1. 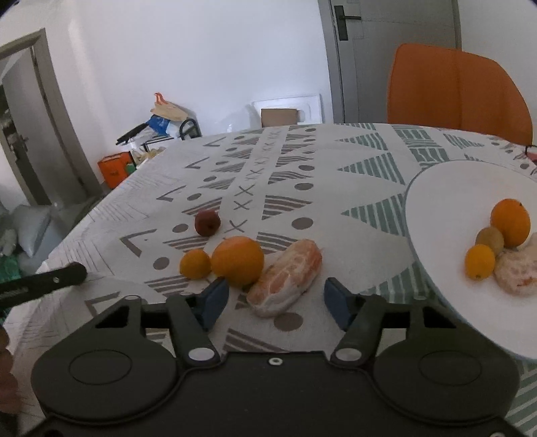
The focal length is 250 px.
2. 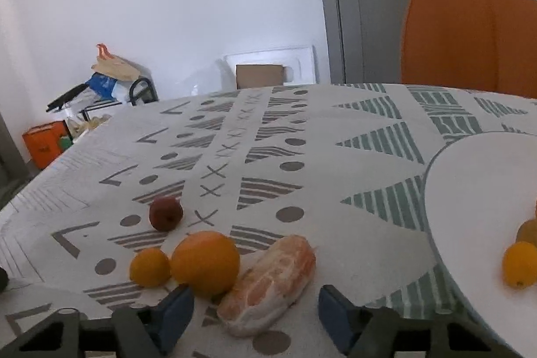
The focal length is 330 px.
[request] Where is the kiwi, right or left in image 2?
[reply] Right
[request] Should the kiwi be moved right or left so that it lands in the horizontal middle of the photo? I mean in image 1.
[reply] Left
